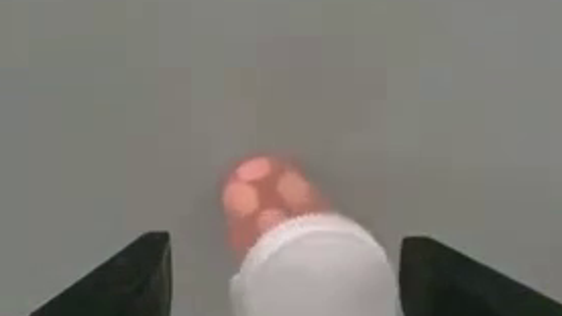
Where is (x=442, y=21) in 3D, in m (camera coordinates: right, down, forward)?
(0.039, -0.033, 0.164)

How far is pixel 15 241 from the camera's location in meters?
0.156

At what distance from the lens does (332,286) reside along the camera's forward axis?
0.361 feet

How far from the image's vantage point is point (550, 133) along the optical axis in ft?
0.582

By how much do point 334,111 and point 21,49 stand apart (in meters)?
0.076

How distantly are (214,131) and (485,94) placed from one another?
69mm

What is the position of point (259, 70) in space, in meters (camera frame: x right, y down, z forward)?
(-0.005, -0.021, 0.158)

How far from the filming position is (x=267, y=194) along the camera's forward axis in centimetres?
14.9

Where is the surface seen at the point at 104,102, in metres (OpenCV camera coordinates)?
(-0.042, -0.013, 0.152)

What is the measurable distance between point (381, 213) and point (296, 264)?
69mm

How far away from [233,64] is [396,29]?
0.041 meters

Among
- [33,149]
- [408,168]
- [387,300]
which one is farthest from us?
[408,168]

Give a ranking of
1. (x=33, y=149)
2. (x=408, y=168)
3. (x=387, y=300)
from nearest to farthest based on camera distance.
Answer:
(x=387, y=300) < (x=33, y=149) < (x=408, y=168)

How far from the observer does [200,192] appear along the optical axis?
0.533 ft

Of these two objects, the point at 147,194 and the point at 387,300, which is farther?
the point at 147,194

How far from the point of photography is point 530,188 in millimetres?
180

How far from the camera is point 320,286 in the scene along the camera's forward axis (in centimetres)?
11.0

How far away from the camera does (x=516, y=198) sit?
180 millimetres

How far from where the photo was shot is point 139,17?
149 mm

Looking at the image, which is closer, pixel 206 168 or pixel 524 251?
pixel 206 168

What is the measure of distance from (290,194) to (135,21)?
0.174ft

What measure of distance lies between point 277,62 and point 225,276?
56mm

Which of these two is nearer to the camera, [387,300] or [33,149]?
[387,300]
